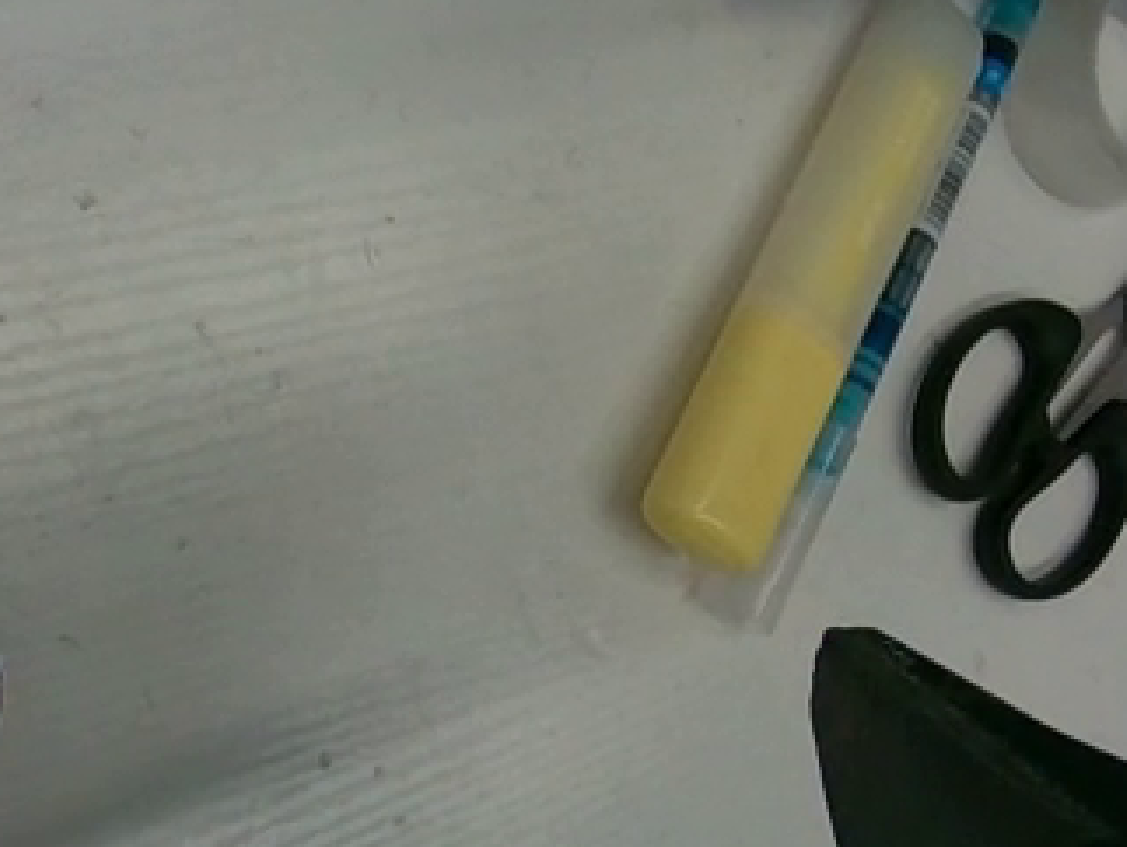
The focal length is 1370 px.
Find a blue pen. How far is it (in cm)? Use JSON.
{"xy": [750, 600], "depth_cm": 24.1}
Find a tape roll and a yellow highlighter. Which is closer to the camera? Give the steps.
Tape roll: at (1093, 155), depth ~ 26.8 cm
Yellow highlighter: at (729, 470), depth ~ 22.5 cm
Depths: 22.5 < 26.8
Closer to the camera: yellow highlighter
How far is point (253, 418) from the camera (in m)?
0.21
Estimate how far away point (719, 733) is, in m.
0.24
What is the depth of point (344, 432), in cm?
21.3
